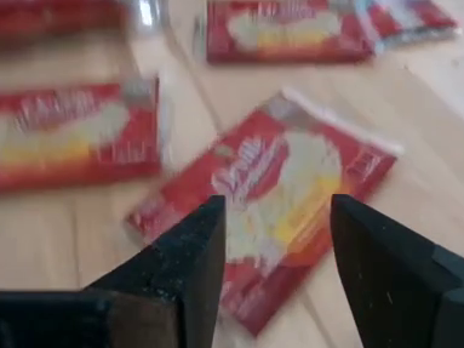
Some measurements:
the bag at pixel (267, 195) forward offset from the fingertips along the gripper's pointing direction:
5 inches
